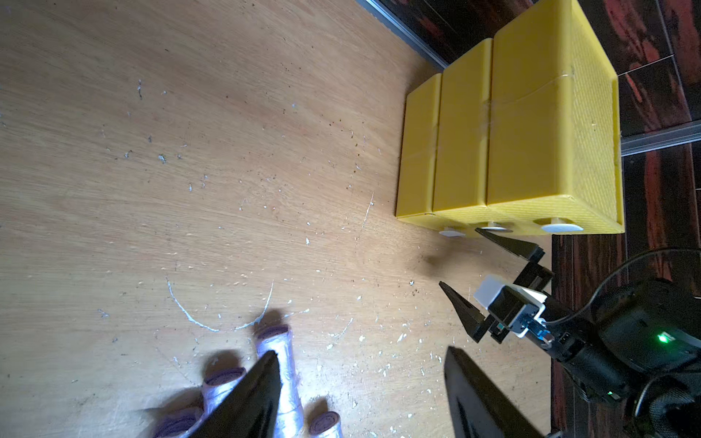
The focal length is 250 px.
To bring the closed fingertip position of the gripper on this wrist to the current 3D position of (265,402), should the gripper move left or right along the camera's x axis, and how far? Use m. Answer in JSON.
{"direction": "left", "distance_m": 0.032}

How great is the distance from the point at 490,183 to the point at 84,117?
380 millimetres

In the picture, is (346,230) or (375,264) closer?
(346,230)

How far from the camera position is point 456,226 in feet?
1.203

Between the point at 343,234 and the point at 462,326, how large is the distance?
30.9 centimetres

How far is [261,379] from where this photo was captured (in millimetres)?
85

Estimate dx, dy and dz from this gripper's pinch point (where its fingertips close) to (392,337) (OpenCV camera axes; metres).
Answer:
(0.051, 0.116, 0.284)

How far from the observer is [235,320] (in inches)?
10.32

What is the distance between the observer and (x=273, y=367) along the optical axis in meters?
0.092

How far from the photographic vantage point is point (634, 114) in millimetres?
561

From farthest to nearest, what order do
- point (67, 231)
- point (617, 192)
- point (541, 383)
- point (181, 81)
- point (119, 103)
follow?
point (541, 383) → point (617, 192) → point (181, 81) → point (119, 103) → point (67, 231)

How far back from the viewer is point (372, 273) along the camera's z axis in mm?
366

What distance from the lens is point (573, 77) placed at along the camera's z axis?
0.748ft

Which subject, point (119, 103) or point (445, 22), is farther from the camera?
point (445, 22)

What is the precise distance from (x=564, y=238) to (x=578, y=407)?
416 mm

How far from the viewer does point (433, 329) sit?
1.413ft

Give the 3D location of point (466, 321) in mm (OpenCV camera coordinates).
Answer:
(144, 126, 331)

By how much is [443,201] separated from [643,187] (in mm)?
688

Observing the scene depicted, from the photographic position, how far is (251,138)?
282 millimetres

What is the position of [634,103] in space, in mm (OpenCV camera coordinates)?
(594, -242, 530)

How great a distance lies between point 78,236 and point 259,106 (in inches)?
7.83

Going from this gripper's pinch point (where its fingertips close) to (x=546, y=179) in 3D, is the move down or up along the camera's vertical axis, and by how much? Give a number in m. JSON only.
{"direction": "up", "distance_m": 0.086}

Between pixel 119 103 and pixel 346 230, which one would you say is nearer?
pixel 119 103

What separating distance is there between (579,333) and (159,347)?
16.86 inches

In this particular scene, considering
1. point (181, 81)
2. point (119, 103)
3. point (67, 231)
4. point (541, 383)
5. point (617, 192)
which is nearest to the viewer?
point (67, 231)

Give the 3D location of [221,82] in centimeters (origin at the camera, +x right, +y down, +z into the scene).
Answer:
(-15.1, -14.3, 26.8)

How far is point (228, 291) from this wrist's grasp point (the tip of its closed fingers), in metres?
0.216
